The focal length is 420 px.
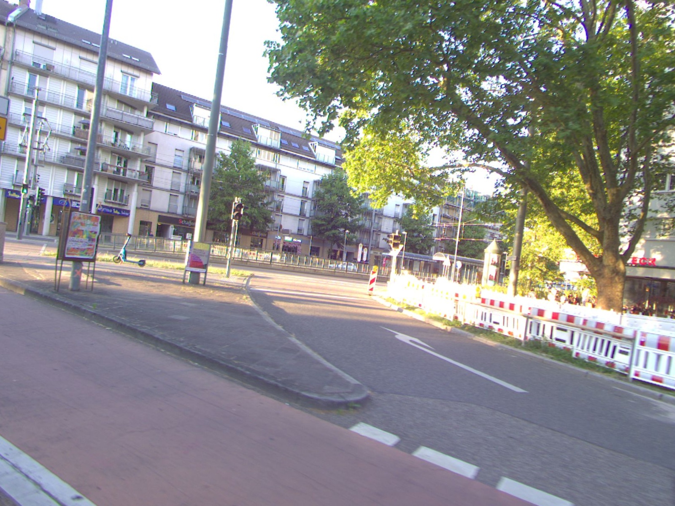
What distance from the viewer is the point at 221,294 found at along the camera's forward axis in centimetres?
1153

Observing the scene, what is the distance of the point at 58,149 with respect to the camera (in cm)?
4321

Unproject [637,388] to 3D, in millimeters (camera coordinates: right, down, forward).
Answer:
(5441, 2372, 7286)

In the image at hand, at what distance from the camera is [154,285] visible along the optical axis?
1113cm

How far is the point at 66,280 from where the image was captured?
941cm

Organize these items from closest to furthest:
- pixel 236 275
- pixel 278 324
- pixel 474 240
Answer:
pixel 278 324, pixel 236 275, pixel 474 240

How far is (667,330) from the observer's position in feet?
35.4

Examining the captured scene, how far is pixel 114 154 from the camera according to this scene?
4691 centimetres

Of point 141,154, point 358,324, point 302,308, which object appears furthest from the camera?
point 141,154

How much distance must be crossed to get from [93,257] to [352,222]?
51.9 m

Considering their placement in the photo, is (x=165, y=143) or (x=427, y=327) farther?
(x=165, y=143)

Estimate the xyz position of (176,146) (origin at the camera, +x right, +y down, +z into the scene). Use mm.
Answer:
(-19936, -12696, 53047)

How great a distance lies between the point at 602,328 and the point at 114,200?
49342mm

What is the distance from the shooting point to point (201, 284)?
13.2m

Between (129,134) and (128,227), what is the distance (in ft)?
33.8

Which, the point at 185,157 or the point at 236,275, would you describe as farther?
the point at 185,157

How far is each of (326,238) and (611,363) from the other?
5062cm

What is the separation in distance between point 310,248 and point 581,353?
183ft

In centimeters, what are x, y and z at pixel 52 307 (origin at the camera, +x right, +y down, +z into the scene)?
(-485, 89, 727)

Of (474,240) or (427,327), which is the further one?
(474,240)

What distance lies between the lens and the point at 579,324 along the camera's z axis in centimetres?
933

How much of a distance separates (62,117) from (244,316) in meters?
45.6

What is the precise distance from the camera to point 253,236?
193ft
